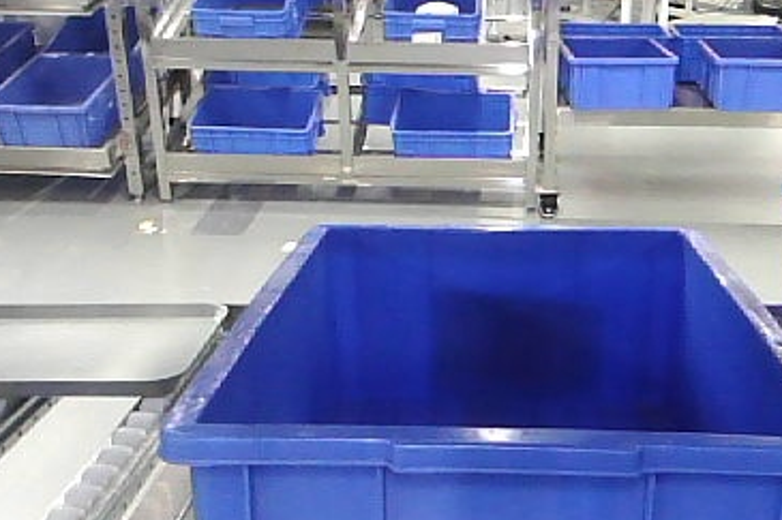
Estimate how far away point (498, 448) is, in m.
0.51
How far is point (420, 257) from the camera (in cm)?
96.2
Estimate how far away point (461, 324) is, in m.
0.97
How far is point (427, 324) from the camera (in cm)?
97.6
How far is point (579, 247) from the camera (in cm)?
95.9
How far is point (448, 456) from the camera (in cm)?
50.9
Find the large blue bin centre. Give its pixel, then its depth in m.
(433, 461), 0.509 m
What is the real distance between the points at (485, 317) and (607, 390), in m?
0.13
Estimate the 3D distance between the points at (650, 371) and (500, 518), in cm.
46.3
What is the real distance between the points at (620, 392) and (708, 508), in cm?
45.0
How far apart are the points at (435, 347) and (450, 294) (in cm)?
5.4
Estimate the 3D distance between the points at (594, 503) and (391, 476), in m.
0.10
